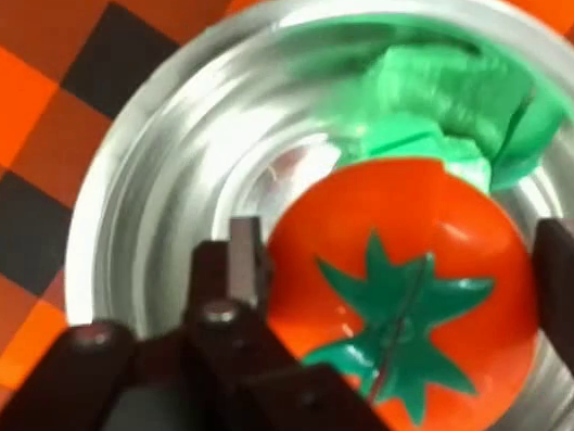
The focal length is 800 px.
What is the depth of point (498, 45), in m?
0.253
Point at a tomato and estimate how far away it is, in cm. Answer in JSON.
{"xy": [402, 290], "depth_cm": 15.2}
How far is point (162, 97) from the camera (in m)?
0.252
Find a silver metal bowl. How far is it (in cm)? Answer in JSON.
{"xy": [222, 138], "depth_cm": 29.9}
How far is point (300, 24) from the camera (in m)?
0.249
